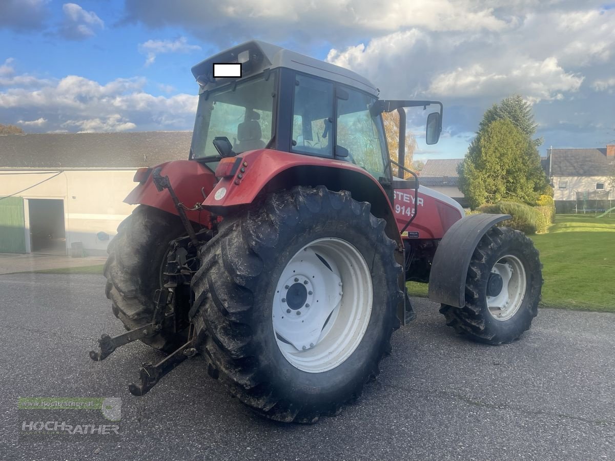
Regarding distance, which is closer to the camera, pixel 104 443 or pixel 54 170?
pixel 104 443

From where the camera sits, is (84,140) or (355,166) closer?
(355,166)

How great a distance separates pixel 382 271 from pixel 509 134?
24086 mm

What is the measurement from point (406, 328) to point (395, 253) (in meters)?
1.41

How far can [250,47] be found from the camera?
3.44 metres

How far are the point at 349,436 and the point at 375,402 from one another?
516 millimetres

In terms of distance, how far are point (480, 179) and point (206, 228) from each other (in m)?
22.7

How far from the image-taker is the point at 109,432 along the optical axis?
284 cm

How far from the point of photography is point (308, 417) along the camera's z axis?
2877 mm

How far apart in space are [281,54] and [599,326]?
4.77 m

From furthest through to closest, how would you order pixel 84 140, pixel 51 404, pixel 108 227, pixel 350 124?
pixel 84 140, pixel 108 227, pixel 350 124, pixel 51 404

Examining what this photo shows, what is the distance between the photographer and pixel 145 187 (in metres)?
3.98

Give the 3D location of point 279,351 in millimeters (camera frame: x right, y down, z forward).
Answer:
(-176, 747, 2803)

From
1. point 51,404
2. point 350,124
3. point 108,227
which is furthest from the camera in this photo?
point 108,227

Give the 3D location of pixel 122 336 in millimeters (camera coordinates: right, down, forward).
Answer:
(-1288, 736, 3148)

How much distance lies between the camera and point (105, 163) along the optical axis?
19.6m

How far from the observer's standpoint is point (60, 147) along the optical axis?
2308 cm

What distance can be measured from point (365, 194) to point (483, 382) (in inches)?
69.2

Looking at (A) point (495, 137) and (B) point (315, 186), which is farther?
(A) point (495, 137)

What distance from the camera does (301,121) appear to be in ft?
11.6

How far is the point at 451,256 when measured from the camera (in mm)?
4246

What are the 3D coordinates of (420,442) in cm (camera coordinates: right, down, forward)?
(67, 126, 270)

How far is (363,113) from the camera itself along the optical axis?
414cm
